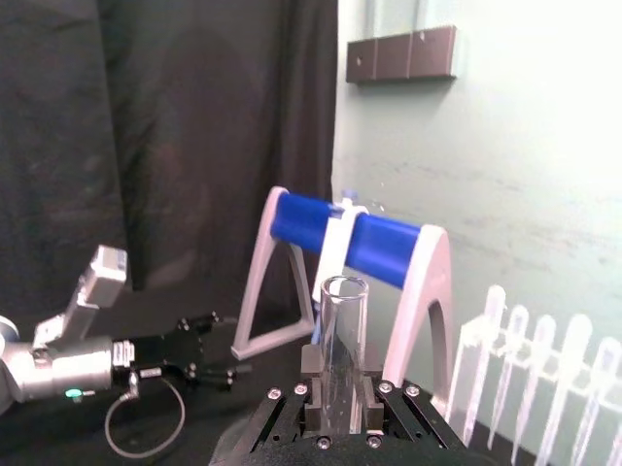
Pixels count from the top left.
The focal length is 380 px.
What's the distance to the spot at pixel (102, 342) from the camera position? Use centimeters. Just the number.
40.9
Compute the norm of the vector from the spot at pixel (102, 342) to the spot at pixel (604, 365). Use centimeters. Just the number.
47.6
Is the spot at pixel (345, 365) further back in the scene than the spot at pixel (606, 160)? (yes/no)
no
